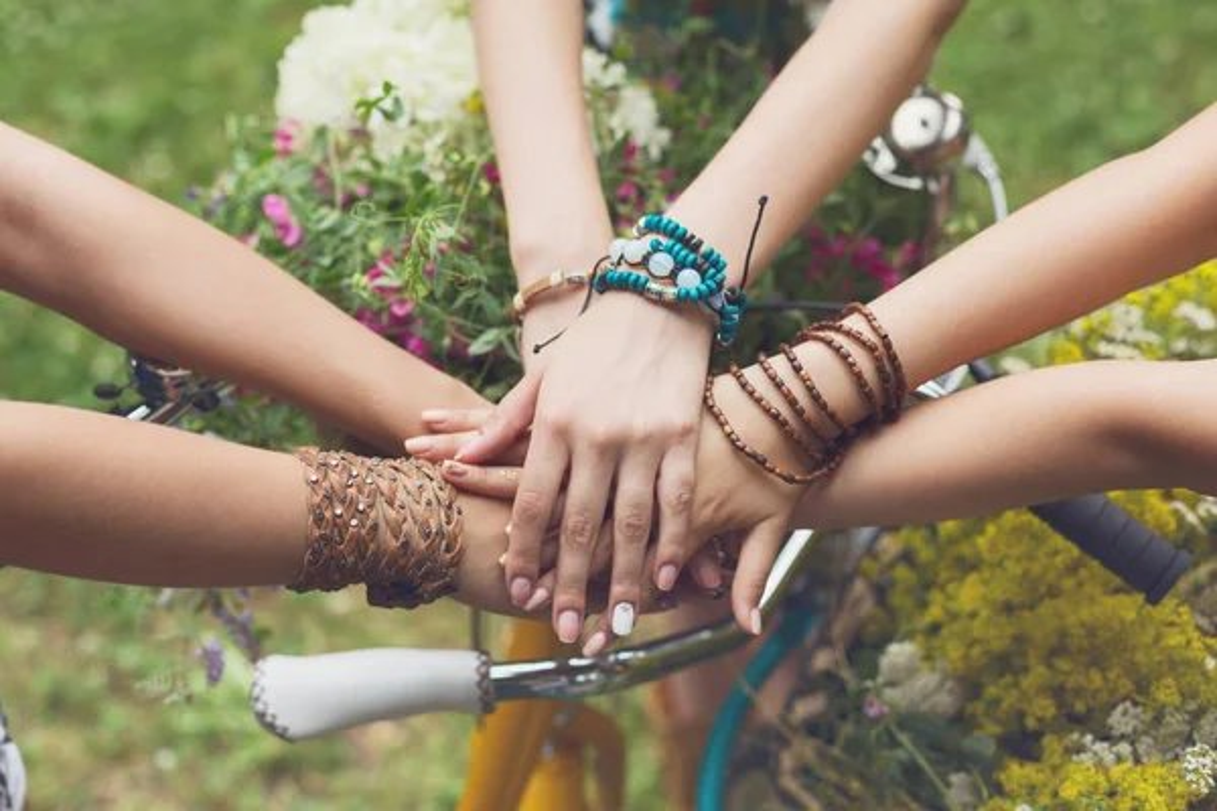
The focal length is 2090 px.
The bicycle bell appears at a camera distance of 1.13 metres.
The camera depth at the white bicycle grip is 1.02 metres.
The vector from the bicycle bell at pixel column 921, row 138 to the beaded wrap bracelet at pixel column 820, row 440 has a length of 0.20 metres.
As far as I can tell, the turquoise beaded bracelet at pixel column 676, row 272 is 1.04 metres from the camera.
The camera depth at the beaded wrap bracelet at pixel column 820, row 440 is 1.02 metres.
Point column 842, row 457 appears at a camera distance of 1.03 metres.
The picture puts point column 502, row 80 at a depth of 1.12 metres.
